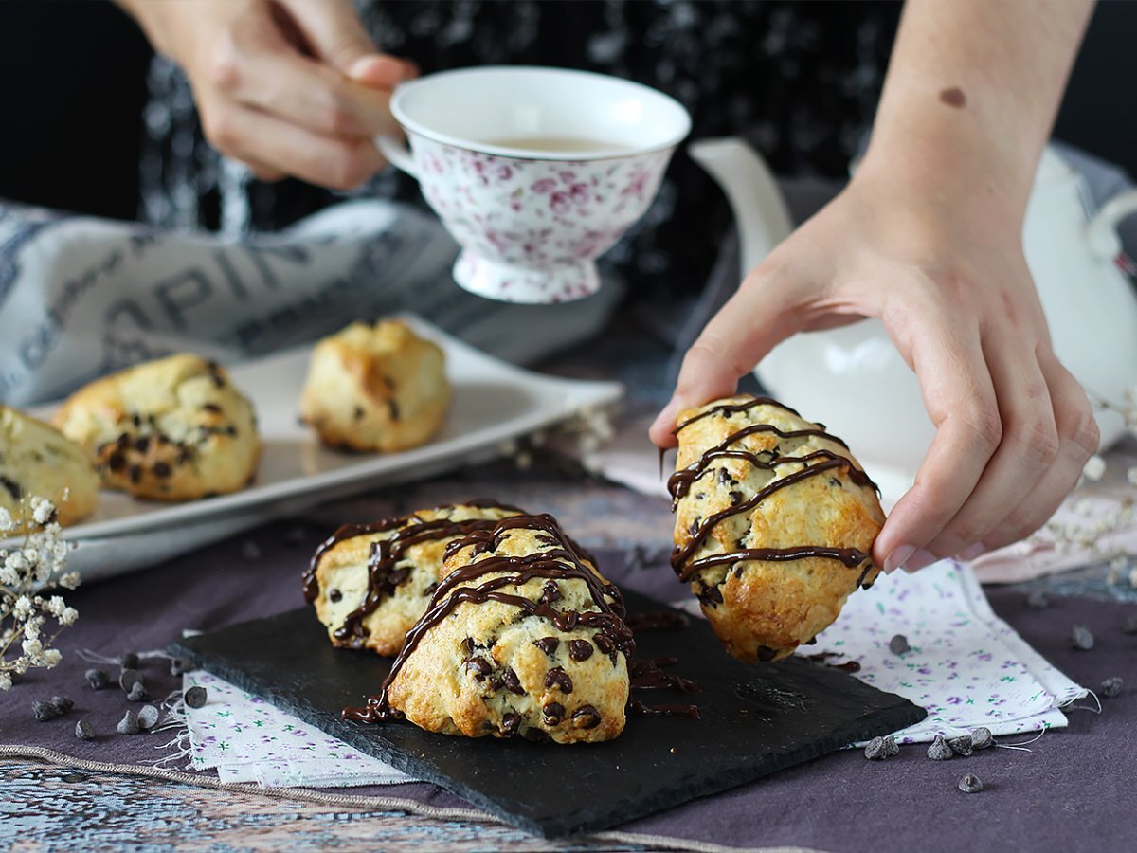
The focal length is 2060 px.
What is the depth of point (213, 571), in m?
0.677
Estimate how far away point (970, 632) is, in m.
0.624
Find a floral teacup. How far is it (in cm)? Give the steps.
Position in the image: (533, 171)
Opposite edges: (383, 153), (660, 175)
Span in the image = √((660 − 383)² + (175 − 153)²) = 278 px
Real span ≈ 9.0 cm
Distance from the camera = focal length × real span / span in the image = 2060 × 9.0 / 278 = 66.7 cm
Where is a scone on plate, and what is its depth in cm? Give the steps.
Position in the image: (515, 643)
Opposite edges: (347, 716), (620, 597)
Span in the image = √((620 − 347)² + (716 − 597)²) = 298 px
Real span ≈ 7.9 cm
Distance from the camera = focal length × real span / span in the image = 2060 × 7.9 / 298 = 54.6 cm
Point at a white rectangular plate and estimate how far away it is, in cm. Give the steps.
Position in the image: (317, 466)
Opposite edges: (72, 539), (618, 385)
Span in the image = √((618 − 72)² + (539 − 385)²) = 567 px
Real span ≈ 20.8 cm
Distance from the camera = focal length × real span / span in the image = 2060 × 20.8 / 567 = 75.6 cm
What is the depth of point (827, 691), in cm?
58.0
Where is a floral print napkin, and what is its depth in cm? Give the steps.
Position in the image: (948, 655)
Opposite edges: (846, 605), (1064, 716)
Span in the image = √((1064 − 846)² + (716 − 605)²) = 245 px
Real span ≈ 7.3 cm
Distance from the camera = focal length × real span / span in the image = 2060 × 7.3 / 245 = 61.4 cm
